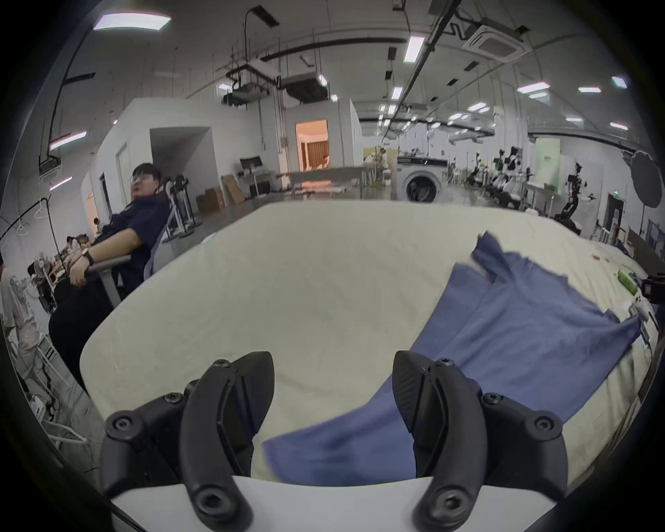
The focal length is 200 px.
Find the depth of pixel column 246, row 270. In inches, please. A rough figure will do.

17

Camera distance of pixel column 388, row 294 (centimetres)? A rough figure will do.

33

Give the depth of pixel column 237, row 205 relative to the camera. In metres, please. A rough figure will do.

4.65

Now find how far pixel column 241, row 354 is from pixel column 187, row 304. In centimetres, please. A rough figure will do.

19

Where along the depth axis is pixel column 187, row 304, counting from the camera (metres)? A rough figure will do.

0.32

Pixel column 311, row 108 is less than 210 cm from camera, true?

no

